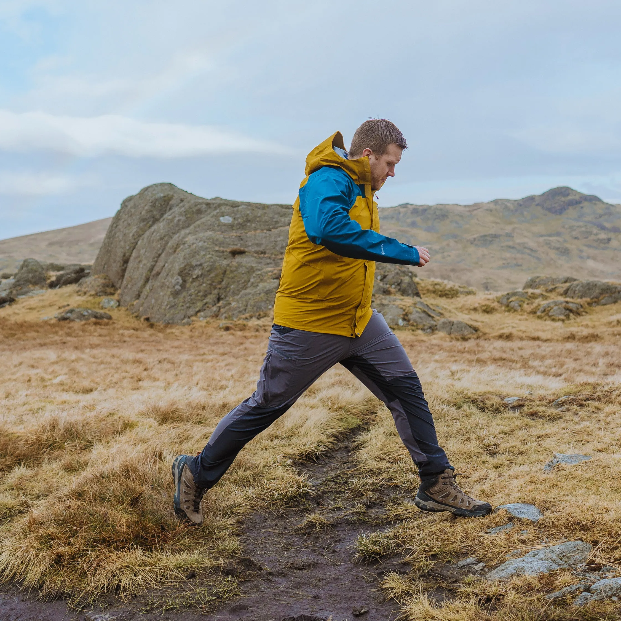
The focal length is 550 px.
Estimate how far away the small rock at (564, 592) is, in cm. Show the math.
Edge pixels: (545, 598), (589, 584)
True span ≈ 25.7 cm
Apparent span = sqrt((589 - 545)^2 + (598 - 584)^2) = 46 px
Distance = focal length * true span / apparent span = 550 * 25.7 / 46 = 307.3 cm
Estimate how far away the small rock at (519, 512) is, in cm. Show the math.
Edge pixels: (497, 506), (542, 517)
True span ≈ 35.4 cm
Apparent span = sqrt((542 - 497)^2 + (517 - 506)^2) = 46 px
Distance = focal length * true span / apparent span = 550 * 35.4 / 46 = 423.3 cm
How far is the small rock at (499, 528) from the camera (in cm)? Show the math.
Edge pixels: (485, 533), (514, 524)
True span ≈ 22.6 cm
Apparent span = sqrt((514 - 485)^2 + (533 - 524)^2) = 30 px
Distance = focal length * true span / apparent span = 550 * 22.6 / 30 = 414.3 cm
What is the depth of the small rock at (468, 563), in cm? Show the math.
Edge pixels: (456, 566), (480, 563)
True span ≈ 16.6 cm
Apparent span = sqrt((480 - 456)^2 + (566 - 563)^2) = 24 px
Distance = focal length * true span / apparent span = 550 * 16.6 / 24 = 380.4 cm
